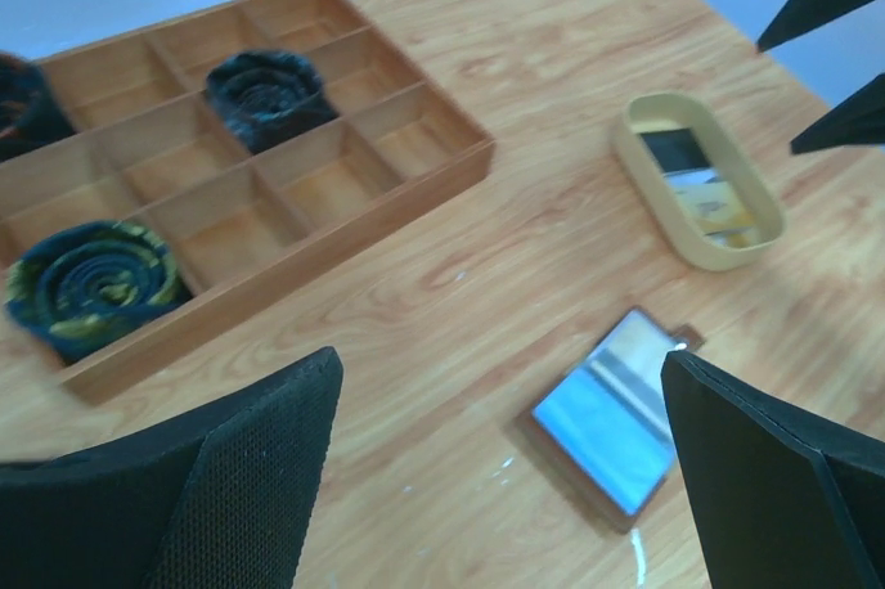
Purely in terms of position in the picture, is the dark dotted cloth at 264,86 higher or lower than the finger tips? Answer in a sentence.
In the picture, the dark dotted cloth at 264,86 appears higher than the finger tips.

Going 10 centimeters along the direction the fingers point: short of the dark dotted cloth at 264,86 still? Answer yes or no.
yes

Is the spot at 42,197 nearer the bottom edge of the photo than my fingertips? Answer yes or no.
No.

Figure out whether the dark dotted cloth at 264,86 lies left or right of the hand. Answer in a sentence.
The dark dotted cloth at 264,86 is positioned to the gripper's left.

